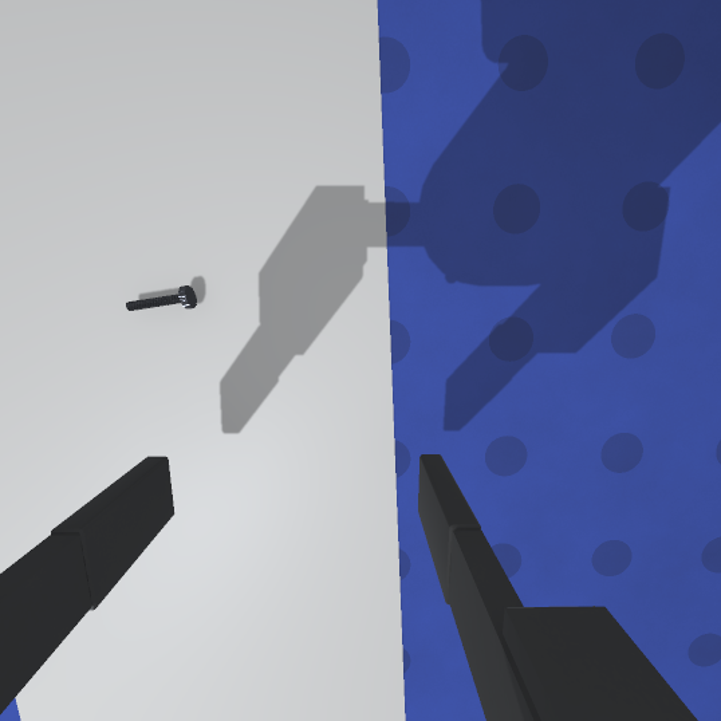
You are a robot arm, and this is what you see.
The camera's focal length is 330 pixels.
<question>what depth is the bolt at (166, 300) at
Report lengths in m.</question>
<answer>0.137 m</answer>
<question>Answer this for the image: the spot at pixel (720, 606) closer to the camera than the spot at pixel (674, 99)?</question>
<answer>No</answer>
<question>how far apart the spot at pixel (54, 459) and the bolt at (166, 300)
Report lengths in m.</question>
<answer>0.094 m</answer>
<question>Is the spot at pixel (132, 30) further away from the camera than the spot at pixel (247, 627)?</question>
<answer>No</answer>
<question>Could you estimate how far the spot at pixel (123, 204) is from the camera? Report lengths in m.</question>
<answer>0.137 m</answer>
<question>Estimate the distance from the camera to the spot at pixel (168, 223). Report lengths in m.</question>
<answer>0.139 m</answer>
